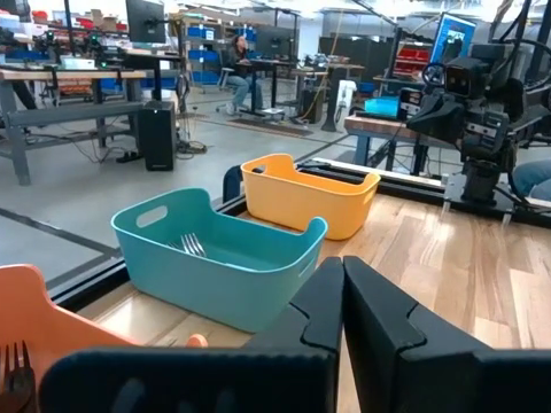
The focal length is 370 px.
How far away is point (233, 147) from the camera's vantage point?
4569 mm

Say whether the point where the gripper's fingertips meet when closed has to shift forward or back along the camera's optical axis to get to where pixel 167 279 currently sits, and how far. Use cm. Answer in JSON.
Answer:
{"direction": "forward", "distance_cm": 25.3}

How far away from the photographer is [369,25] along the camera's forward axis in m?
4.455

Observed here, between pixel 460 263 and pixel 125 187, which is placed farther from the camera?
pixel 125 187

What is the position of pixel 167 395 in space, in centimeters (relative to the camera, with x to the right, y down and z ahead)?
(-1.0, 1.8, 3.6)

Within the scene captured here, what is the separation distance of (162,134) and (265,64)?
2.235 meters

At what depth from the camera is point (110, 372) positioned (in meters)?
0.035

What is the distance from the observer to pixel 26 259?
2106 mm

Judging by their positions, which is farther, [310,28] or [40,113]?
[310,28]

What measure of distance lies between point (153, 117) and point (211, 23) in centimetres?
243.3

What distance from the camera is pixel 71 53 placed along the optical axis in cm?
358.5

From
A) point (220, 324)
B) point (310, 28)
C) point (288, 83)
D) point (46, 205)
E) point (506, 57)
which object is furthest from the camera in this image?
point (288, 83)

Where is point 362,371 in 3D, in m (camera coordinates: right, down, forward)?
(0.019, 0.035, 0.077)

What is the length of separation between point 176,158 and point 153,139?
1.116 feet

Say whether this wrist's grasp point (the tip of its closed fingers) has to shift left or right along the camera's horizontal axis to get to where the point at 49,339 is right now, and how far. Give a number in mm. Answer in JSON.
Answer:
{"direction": "left", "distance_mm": 193}

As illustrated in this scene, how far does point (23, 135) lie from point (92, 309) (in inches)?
133.48

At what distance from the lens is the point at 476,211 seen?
0.652 meters

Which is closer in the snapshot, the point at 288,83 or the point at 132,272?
the point at 132,272

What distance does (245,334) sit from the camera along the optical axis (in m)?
0.345

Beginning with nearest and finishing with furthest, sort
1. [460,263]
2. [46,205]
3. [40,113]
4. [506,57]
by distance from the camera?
[460,263], [506,57], [46,205], [40,113]

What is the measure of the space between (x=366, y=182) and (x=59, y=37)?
411.5cm

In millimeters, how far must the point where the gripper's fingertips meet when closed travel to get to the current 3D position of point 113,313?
324

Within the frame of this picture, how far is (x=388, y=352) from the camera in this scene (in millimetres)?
61

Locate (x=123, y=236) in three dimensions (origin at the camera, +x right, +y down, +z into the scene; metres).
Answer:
(-0.142, 0.029, 0.364)

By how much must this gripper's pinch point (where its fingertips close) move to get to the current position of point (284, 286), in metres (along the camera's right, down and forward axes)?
(-0.013, 0.049, 0.217)

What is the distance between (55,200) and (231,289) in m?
2.998

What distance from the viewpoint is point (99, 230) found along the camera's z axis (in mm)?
2450
